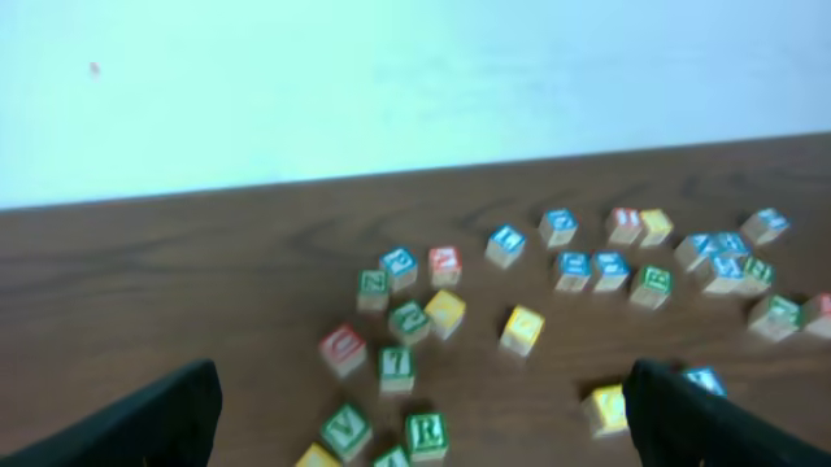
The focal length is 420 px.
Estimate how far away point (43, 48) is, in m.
0.384
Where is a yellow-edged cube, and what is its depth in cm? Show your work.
Pixel: (604, 406)
Opposite edges: (601, 388), (610, 433)
Size in the image = sqrt((610 - 601)^2 + (433 - 388)^2) = 46 px
Real size ≈ 3.7 cm
Distance = focal length * real size / size in the image = 420 * 3.7 / 46 = 33.8 cm
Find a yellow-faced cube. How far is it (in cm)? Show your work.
Pixel: (446, 306)
Opposite edges: (432, 300), (458, 325)
Size in the image = sqrt((458 - 432)^2 + (325 - 300)^2) = 36 px
Real size ≈ 3.5 cm
Distance = focal length * real size / size in the image = 420 * 3.5 / 36 = 40.8 cm
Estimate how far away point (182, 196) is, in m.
0.530
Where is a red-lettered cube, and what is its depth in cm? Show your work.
Pixel: (342, 345)
Opposite edges: (330, 333), (357, 366)
Size in the image = sqrt((357 - 330)^2 + (366 - 333)^2) = 43 px
Real size ≈ 4.0 cm
Distance = focal length * real size / size in the image = 420 * 4.0 / 43 = 39.1 cm
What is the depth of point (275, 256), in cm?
47.8
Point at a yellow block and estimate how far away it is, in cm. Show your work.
Pixel: (526, 322)
Opposite edges: (511, 318), (539, 332)
Size in the image = sqrt((539 - 511)^2 + (332 - 318)^2) = 31 px
Real size ≈ 2.9 cm
Distance = focal length * real size / size in the image = 420 * 2.9 / 31 = 39.3 cm
